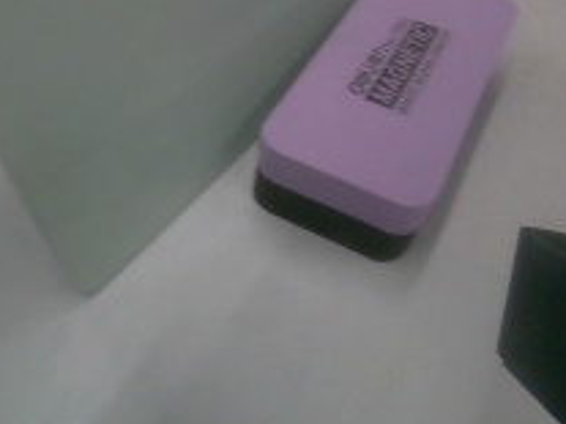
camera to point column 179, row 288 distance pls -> About 16.5 cm
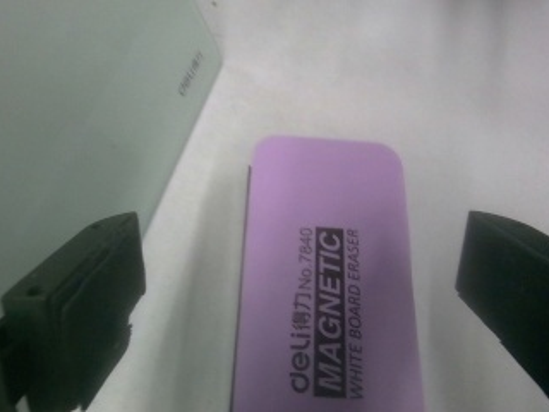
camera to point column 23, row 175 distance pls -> About 9.2 cm
